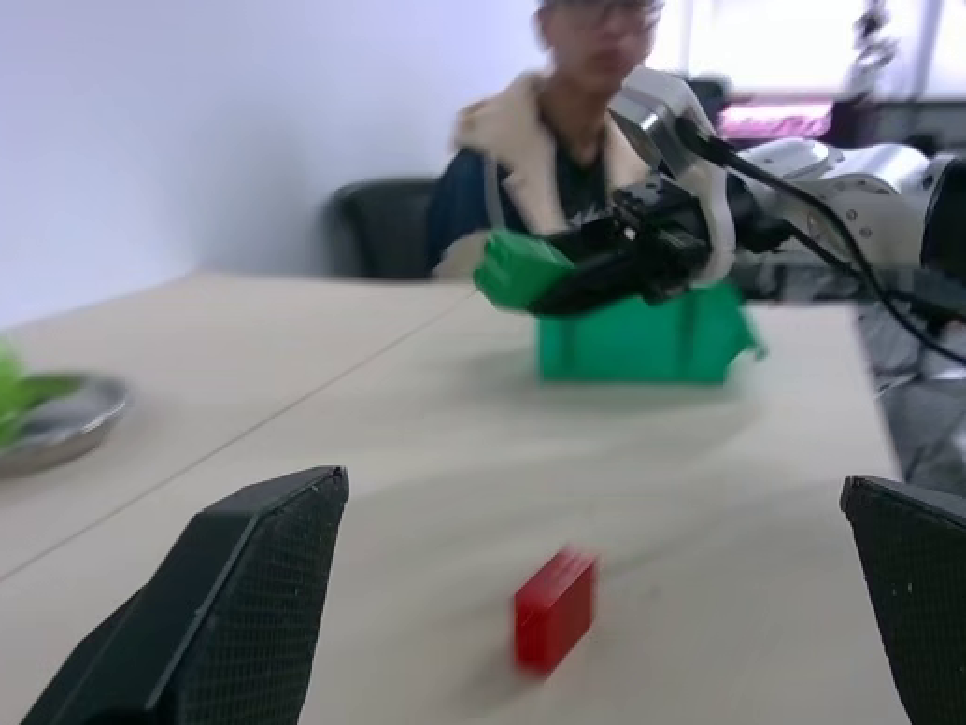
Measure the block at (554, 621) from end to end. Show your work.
Physical size ≈ 4.3 cm
Endpoints: (554, 555), (554, 666)
Apparent size = 666 - 555 = 111 px
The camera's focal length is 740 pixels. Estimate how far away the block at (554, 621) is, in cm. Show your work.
Depth = focal length · physical size / apparent size = 740 · 4.3 / 111 = 28.7 cm
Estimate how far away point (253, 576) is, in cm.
7.1
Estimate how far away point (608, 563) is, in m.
0.346
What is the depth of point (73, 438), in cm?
44.6
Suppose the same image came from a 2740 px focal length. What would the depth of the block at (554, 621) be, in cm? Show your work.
Depth = focal length · physical size / apparent size = 2740 · 4.3 / 111 = 106.1 cm
